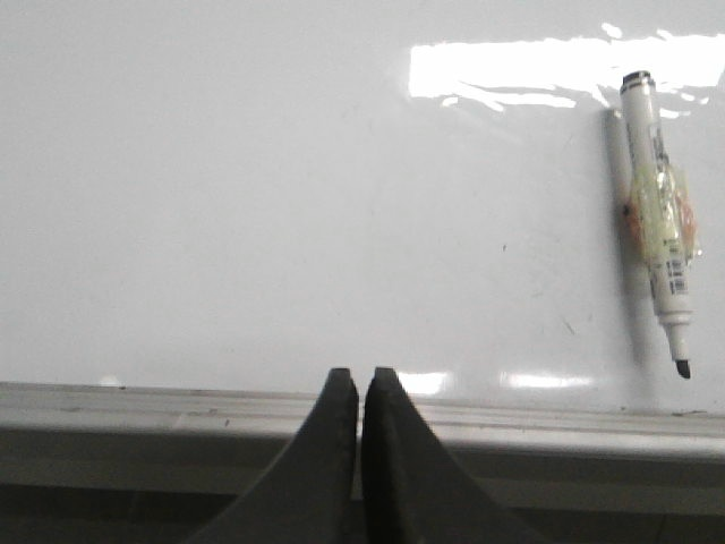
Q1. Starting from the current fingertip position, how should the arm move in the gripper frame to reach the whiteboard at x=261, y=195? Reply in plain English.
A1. Move 1.8 in left, 0.2 in up and 6.2 in forward.

